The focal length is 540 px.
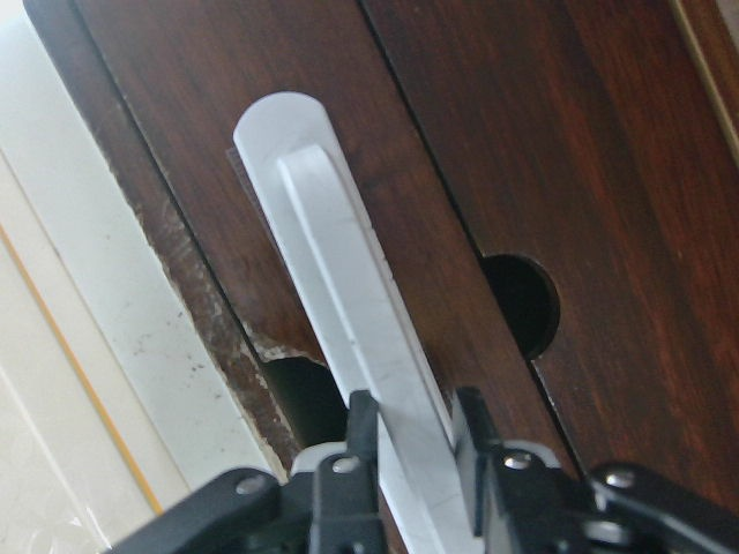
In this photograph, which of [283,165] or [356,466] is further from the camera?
[283,165]

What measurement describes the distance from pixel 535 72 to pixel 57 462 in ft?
0.645

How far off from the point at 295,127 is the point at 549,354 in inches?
4.25

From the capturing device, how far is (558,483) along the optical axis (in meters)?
0.110

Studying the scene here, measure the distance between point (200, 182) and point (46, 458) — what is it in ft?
0.331

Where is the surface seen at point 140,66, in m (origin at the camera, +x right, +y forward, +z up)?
(-0.071, 0.160, 0.062)

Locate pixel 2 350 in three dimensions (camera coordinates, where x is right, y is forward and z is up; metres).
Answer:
(-0.117, 0.167, -0.023)

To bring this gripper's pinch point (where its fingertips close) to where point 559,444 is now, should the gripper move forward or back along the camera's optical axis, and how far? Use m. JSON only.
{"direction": "forward", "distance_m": 0.021}

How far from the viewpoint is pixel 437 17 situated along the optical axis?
168 mm

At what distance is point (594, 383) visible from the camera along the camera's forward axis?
0.181m

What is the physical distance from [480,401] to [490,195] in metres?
0.067

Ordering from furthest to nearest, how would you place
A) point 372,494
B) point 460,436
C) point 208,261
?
1. point 208,261
2. point 460,436
3. point 372,494

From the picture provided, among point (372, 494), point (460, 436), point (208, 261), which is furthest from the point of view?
point (208, 261)

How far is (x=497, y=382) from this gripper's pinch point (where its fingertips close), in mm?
32

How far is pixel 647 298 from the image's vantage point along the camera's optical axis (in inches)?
7.12

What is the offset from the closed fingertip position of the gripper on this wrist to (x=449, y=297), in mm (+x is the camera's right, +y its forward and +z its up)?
(11, 14, 31)

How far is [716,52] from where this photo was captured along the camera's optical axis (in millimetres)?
177

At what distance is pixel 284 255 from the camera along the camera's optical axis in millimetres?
151

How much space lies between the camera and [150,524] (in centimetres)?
9.1

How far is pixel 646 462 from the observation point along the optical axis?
0.184 m

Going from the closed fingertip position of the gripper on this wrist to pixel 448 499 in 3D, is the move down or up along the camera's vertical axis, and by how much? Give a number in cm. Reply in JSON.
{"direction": "down", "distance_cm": 1.9}

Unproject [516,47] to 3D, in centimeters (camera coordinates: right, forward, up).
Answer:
(4.4, 17.1, 7.2)

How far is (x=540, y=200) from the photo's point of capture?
6.89 inches

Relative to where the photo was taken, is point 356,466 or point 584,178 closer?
point 356,466

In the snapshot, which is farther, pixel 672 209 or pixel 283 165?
pixel 672 209

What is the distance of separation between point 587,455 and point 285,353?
0.349 ft

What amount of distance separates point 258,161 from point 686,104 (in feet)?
0.460
